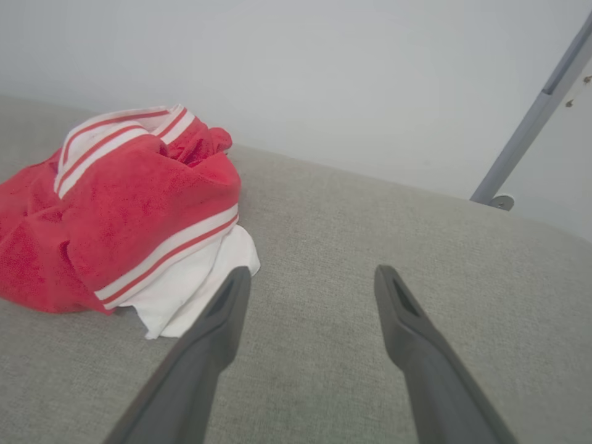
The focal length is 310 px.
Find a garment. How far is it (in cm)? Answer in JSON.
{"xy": [74, 235], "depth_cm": 17.6}
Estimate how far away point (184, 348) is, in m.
0.076
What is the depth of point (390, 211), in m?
0.327
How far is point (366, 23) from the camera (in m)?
0.408
